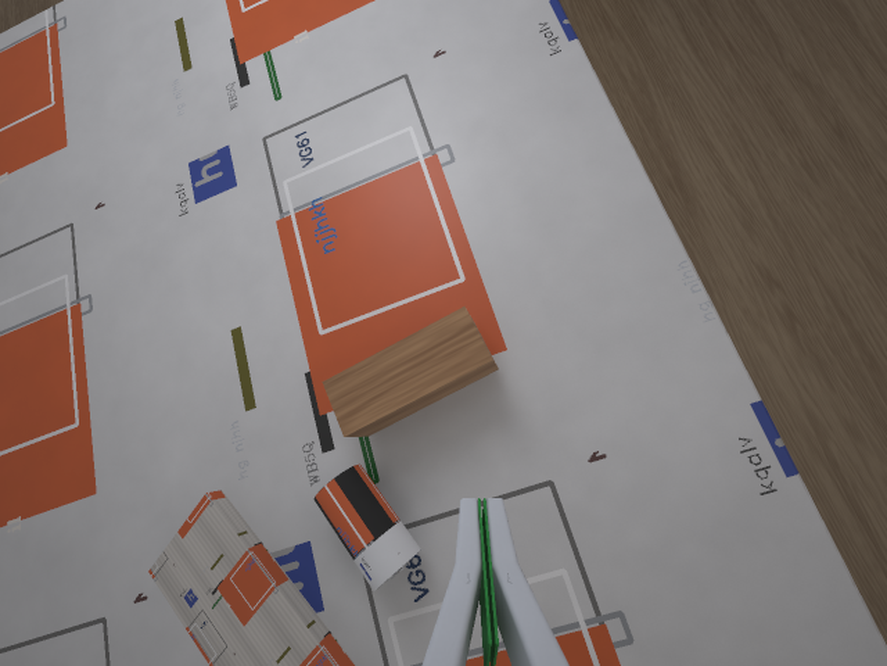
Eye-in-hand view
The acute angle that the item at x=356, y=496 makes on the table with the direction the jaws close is 50 deg.
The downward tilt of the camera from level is 73 deg.
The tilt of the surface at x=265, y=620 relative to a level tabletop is 12 deg.
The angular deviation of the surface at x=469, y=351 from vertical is 90 deg.
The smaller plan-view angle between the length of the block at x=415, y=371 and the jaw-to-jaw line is 25 deg.
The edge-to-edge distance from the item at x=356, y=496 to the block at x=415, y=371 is 0.6 inches.
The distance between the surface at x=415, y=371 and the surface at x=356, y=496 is 3.1 inches.
